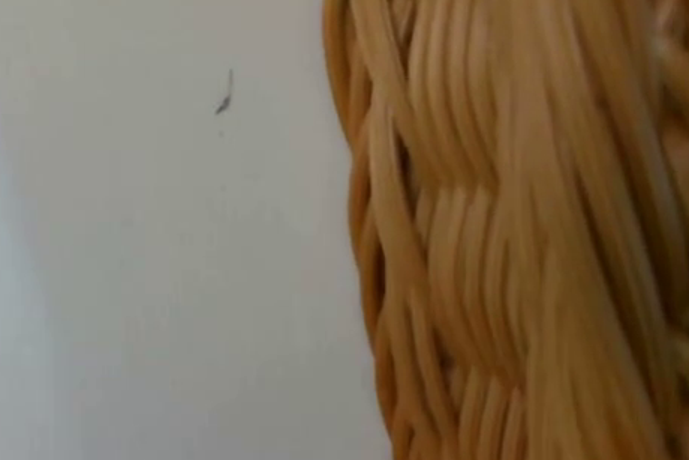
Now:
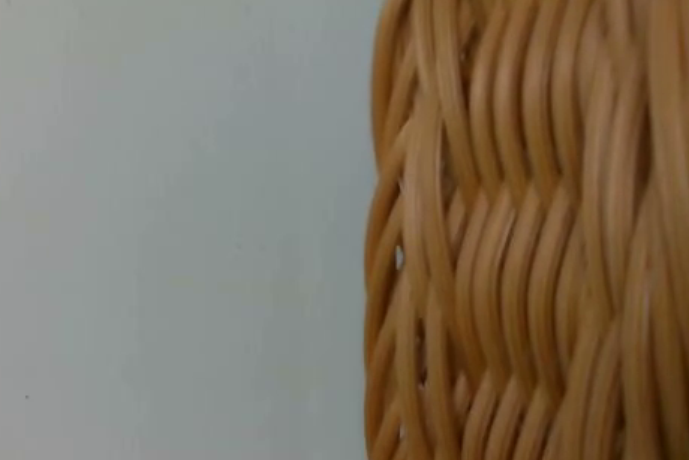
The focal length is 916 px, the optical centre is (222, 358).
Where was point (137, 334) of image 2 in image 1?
out of view
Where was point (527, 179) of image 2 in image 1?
moved
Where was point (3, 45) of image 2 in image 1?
out of view
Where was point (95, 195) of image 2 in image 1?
out of view
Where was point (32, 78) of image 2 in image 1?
out of view
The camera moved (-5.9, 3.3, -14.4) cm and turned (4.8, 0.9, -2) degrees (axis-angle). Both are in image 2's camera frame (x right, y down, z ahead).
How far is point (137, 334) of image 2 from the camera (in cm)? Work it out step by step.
Same point in image 1: out of view, so can't triangulate
Depth ≈ 24.3 cm
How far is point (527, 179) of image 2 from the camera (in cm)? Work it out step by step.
Same point in image 1: it moved, so can't triangulate
Depth ≈ 11.1 cm
